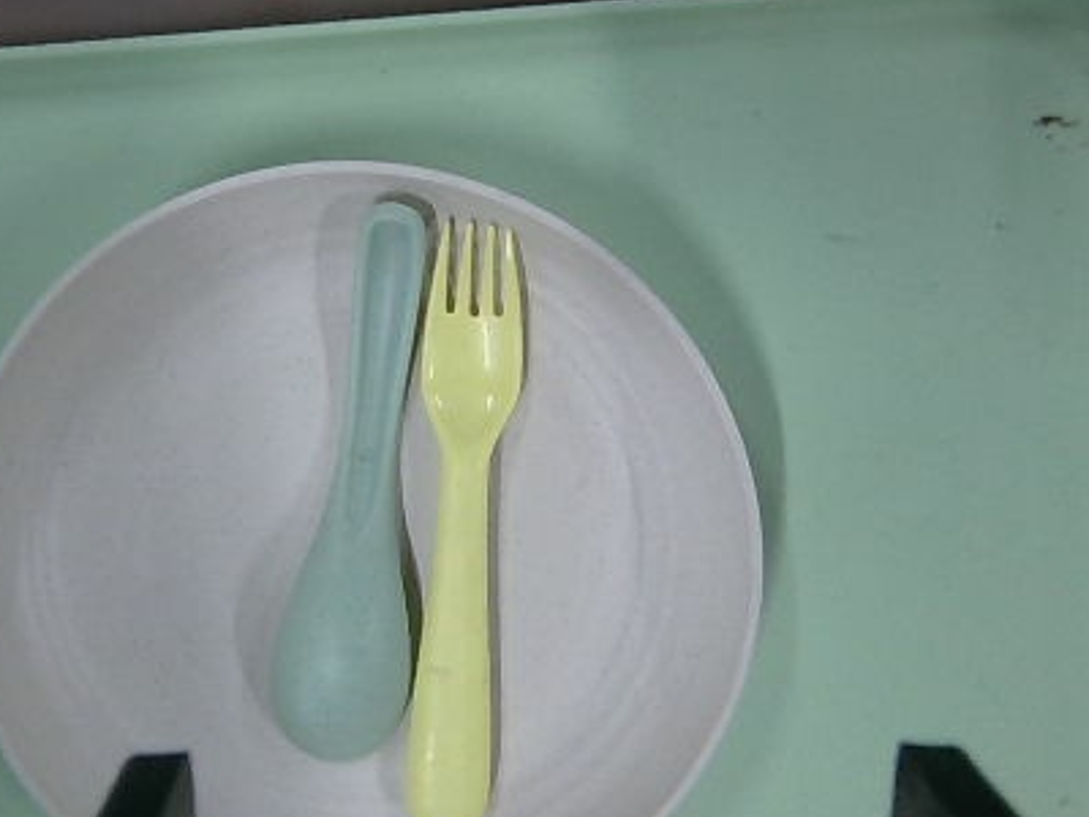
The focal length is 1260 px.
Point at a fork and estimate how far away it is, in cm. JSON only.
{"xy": [472, 341], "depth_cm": 31.2}
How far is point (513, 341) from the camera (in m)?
0.312
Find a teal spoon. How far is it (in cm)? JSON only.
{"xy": [344, 646], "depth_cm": 32.5}
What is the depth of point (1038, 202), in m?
0.320
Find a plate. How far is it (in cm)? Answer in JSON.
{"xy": [156, 418], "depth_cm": 32.1}
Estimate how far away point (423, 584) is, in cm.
32.6
